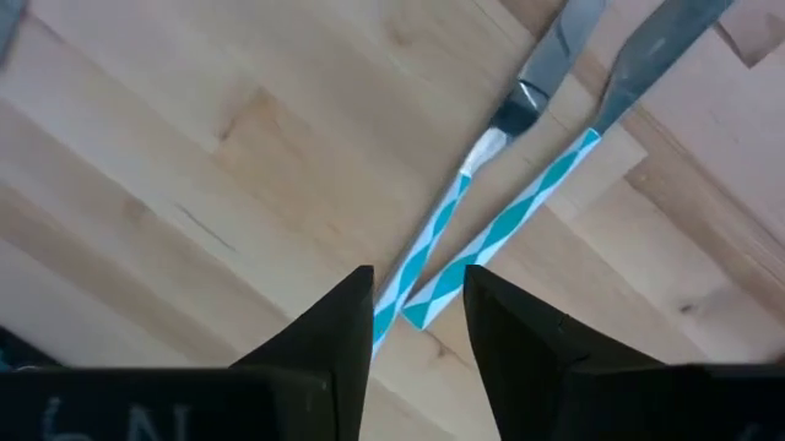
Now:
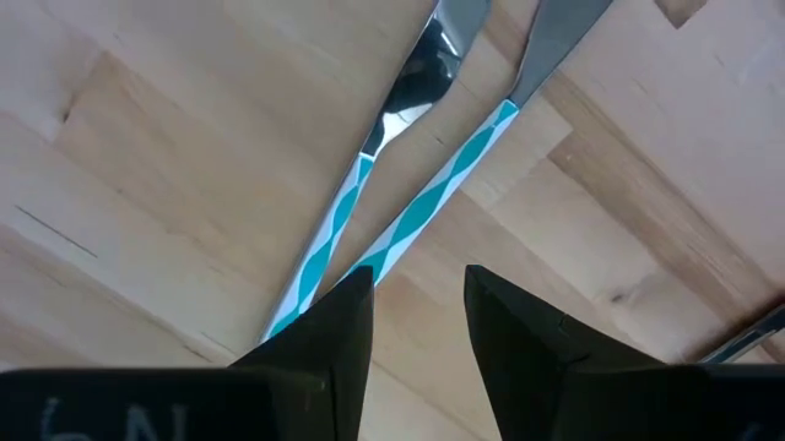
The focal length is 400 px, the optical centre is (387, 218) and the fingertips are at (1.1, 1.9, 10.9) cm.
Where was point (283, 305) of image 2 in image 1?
[385, 298]
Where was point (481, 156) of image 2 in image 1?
[565, 176]
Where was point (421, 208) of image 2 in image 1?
[508, 220]
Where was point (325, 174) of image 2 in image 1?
[428, 186]
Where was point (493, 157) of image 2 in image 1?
[575, 177]
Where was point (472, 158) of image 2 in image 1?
[557, 178]
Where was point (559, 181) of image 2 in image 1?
[634, 200]
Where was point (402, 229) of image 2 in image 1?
[491, 237]
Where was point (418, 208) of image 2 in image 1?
[506, 219]
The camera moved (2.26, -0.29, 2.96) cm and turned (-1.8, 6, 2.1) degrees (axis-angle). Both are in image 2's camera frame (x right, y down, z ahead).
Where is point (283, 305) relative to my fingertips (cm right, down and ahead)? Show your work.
In image 1: (385, 298)
Lens distortion: small
With the camera's turn undone = (385, 298) rotated by (1.8, -6, -2.1) degrees = (346, 286)
Shift in x = 346 − 283 = 63 px
Pixels from centre = 346 − 387 = -41 px
Depth = (focal length × move right − pixels from centre × move ahead) / shift = (400 × 2.26 − (-41) × 2.96) / 63 = (904 − (-121.36)) / 63 = 1025.36 / 63 = 16.3 cm
Right of the camera = (x − centre x) × depth / focal length = (283 − 387) × 16.3 / 400 = -4.2 cm
Down from the camera = (y − centre y) × depth / focal length = (305 − 218) × 16.3 / 400 = 3.5 cm
From the fingertips = (right, down, depth) − fingertips = (-4.2, 3.5, 16.3) − (1.1, 1.9, 10.9) = (-5.3, 1.6, 5.4) cm
Between the fingers? no
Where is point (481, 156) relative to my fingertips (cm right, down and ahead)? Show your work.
In image 1: (565, 176)
Lens distortion: small
With the camera's turn undone = (565, 176) rotated by (1.8, -6, -2.1) degrees = (516, 160)
Shift in x = 516 − 481 = 35 px
Pixels from centre = 516 − 387 = 129 px
Depth = (focal length × move right − pixels from centre × move ahead) / shift = (400 × 2.26 − 129 × 2.96) / 35 = (904 − 381.84) / 35 = 522.16 / 35 = 14.9 cm
Right of the camera = (x − centre x) × depth / focal length = (481 − 387) × 14.9 / 400 = 3.5 cm
Down from the camera = (y − centre y) × depth / focal length = (156 − 218) × 14.9 / 400 = -2.3 cm
From the fingertips = (right, down, depth) − fingertips = (3.5, -2.3, 14.9) − (1.1, 1.9, 10.9) = (2.4, -4.2, 4.0) cm
Between the fingers? no
